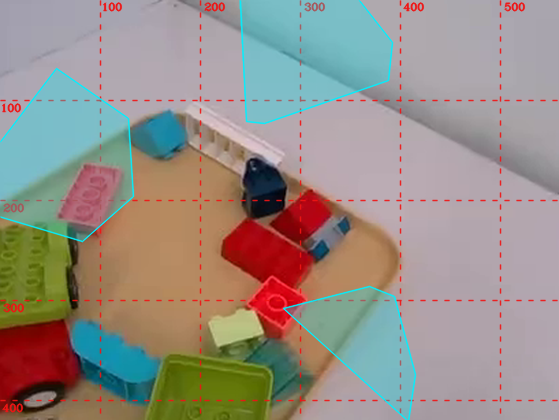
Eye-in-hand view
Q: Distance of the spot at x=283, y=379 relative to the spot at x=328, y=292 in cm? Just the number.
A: 8.8
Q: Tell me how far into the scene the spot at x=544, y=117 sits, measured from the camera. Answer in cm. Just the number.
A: 52.3
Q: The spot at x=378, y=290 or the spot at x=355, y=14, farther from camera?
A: spot at x=355, y=14
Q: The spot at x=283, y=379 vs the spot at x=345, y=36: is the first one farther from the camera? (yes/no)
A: no
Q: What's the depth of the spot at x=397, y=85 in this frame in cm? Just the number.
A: 60.2
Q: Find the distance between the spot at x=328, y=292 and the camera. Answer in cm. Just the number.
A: 40.7
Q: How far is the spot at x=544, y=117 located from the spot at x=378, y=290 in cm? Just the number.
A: 27.0
